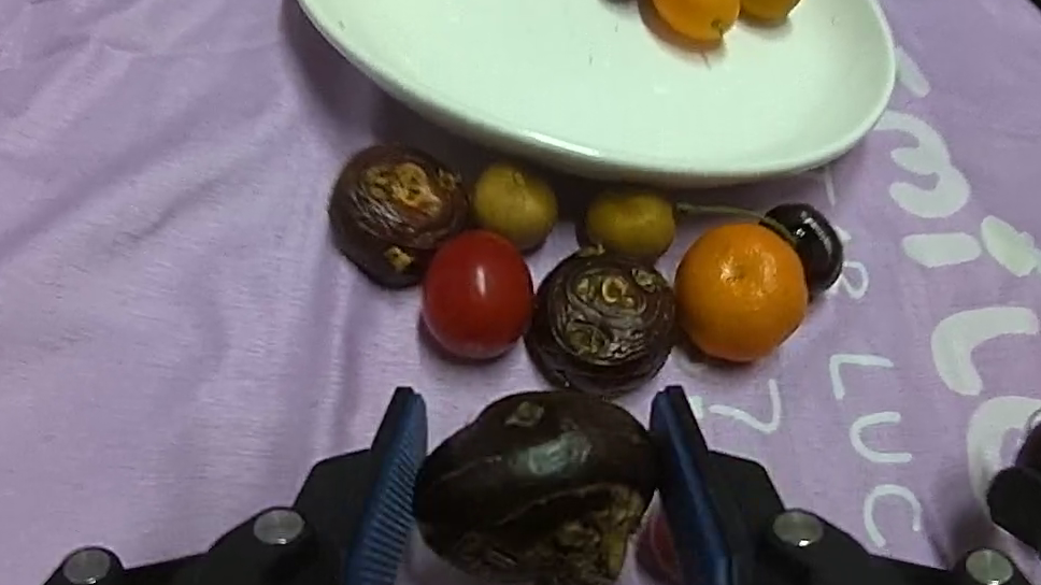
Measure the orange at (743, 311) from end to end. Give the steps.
Real span ≈ 3.8 cm
Opposite edges: (733, 223), (749, 360)
Span in pixels = √((749 - 733)² + (360 - 223)²) = 138 px
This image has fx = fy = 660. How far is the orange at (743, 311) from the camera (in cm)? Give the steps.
Depth = focal length × real span / span in pixels = 660 × 3.8 / 138 = 18.2 cm
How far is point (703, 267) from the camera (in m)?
0.17
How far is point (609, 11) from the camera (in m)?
0.27
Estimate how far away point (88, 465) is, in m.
0.13
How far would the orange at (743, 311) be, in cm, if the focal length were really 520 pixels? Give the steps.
Depth = focal length × real span / span in pixels = 520 × 3.8 / 138 = 14.3 cm
